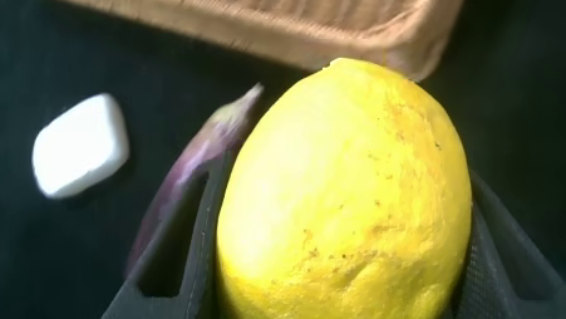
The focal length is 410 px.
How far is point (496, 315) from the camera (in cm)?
9.0
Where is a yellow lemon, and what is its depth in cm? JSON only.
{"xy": [339, 215], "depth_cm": 9.1}
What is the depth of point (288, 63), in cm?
28.3
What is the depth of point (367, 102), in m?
0.102
